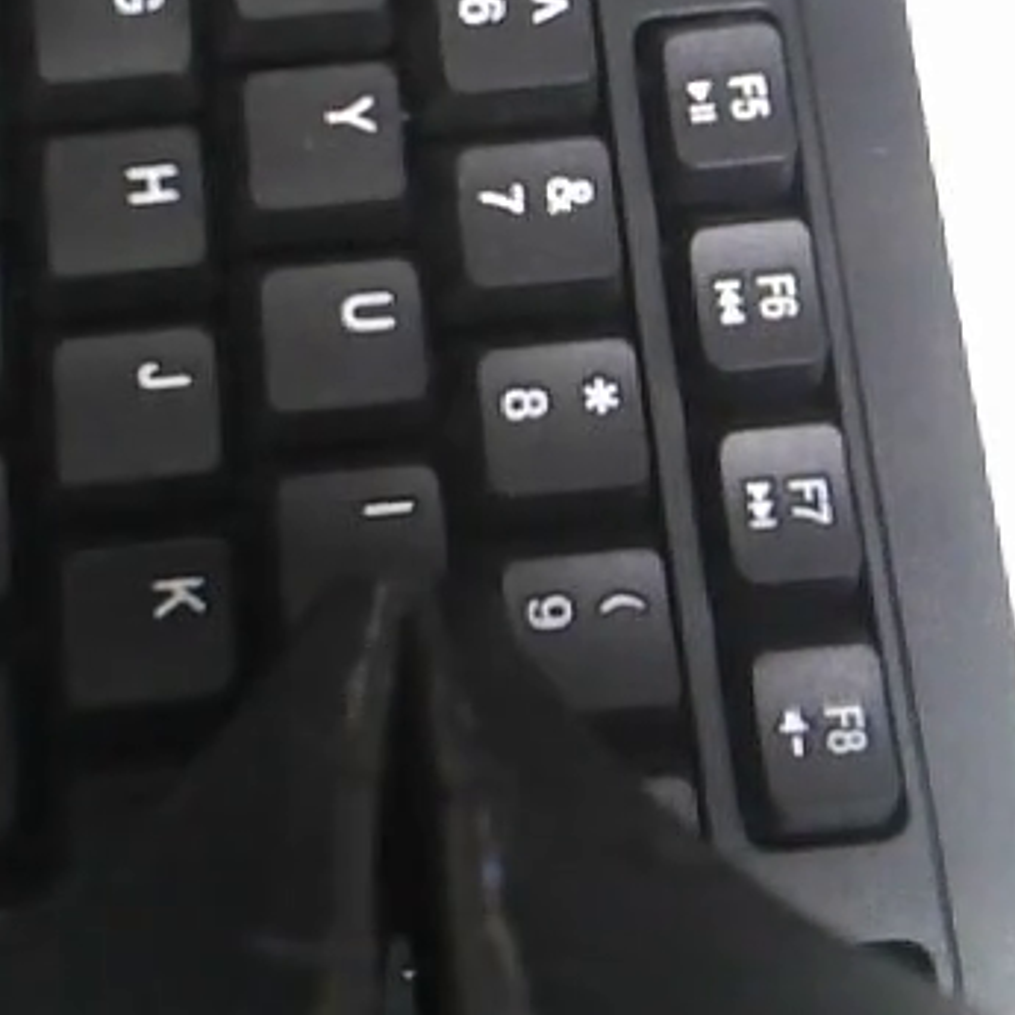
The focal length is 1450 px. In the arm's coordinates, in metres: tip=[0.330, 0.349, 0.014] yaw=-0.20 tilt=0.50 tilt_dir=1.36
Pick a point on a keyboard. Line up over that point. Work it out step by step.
Keyboard: pixel (216, 163)
Where the gripper would land: (401, 753)
Offset right in the image ≈ -0.018 m
Offset up in the image ≈ 0.053 m
Image right, in the arm's axes = (cos(yaw), sin(yaw)) = (cos(-0.20), sin(-0.20)) = (0.980, -0.199)
Image up, in the arm's axes = (-sin(yaw), cos(yaw)) = (0.199, 0.980)
Move = offset right × image right + offset up × image up = -0.018 × (0.980, -0.199) + 0.053 × (0.199, 0.980) = (-0.007, 0.056) m
Goal = tip + move = (0.330, 0.349) + (-0.007, 0.056) = (0.323, 0.405) m
Distance to move = √((-0.007)² + 0.056²) = 0.056 m
Lined up before the move (within 0.02 m)? 0.056 ≥ 0.02, so no
